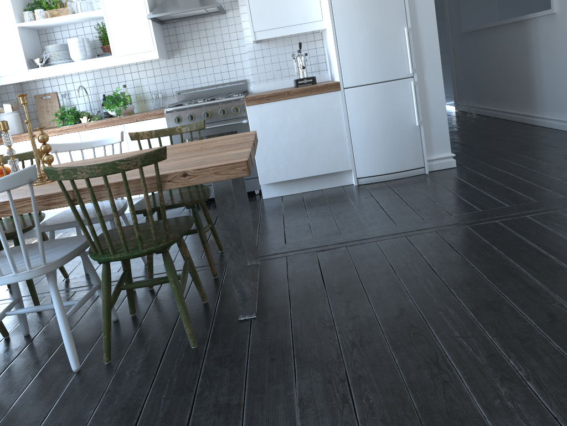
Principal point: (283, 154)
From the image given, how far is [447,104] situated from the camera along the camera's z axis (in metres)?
8.25

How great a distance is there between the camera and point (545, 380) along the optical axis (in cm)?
145

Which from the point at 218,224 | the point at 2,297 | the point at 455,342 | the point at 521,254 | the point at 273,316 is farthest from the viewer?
the point at 218,224

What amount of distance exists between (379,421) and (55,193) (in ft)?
4.55

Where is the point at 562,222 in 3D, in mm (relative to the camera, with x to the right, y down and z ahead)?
(1489, 359, 2604)

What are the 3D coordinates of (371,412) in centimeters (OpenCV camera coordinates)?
(26, 76, 144)

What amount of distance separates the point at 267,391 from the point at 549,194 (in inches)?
90.9

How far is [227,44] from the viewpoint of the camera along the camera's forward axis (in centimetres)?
471

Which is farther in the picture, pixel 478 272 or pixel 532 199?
pixel 532 199

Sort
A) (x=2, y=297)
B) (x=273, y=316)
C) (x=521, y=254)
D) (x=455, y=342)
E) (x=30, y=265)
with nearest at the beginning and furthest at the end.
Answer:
(x=455, y=342) < (x=30, y=265) < (x=273, y=316) < (x=521, y=254) < (x=2, y=297)

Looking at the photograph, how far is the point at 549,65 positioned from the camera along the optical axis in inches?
195

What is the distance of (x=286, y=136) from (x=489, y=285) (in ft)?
7.37

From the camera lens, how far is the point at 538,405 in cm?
136

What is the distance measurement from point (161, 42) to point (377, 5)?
202 cm

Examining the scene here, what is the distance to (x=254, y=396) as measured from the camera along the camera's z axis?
161 cm

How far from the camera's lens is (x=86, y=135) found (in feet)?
14.1

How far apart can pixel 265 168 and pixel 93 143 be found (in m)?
1.48

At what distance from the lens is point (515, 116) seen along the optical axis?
5.79m

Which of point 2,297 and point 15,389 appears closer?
point 15,389

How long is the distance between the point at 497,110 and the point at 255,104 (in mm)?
3735

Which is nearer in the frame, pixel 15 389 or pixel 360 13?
pixel 15 389

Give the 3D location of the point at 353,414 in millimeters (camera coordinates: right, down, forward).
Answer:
(208, 769, 1446)

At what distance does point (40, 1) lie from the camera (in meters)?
4.47
